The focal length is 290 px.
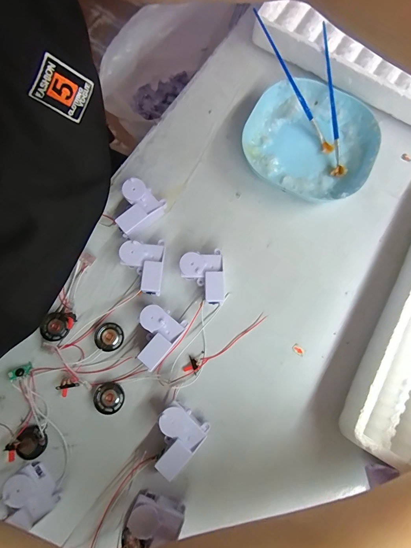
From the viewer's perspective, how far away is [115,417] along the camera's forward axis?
26.1 centimetres

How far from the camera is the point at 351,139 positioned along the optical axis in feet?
1.054

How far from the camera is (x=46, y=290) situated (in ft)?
0.877

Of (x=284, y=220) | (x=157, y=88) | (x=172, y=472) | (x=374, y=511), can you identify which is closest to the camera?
(x=374, y=511)

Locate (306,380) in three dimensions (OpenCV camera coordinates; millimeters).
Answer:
(94, 99, 270)

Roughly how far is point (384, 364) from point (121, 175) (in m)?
0.309

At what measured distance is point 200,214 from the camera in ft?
0.997

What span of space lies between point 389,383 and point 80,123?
34.0cm

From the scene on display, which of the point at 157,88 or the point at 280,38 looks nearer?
the point at 280,38

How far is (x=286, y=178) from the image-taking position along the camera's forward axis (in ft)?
1.004

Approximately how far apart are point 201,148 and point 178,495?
1.096 ft

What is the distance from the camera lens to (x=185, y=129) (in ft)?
1.063

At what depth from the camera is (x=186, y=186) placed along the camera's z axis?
1.015 ft

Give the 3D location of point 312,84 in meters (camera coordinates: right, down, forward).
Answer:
(0.116, -0.205, 0.315)

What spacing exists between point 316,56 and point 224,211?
0.659ft

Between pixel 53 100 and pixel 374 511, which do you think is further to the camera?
pixel 53 100

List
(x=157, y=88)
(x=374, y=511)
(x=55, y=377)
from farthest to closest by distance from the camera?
(x=157, y=88), (x=55, y=377), (x=374, y=511)

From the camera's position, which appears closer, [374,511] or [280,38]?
[374,511]

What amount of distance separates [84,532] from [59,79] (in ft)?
1.108

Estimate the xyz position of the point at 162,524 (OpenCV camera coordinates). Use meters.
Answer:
(-0.033, 0.194, 0.225)

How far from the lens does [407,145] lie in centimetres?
32.6

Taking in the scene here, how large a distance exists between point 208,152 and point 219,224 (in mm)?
84

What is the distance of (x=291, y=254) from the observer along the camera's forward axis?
293 mm
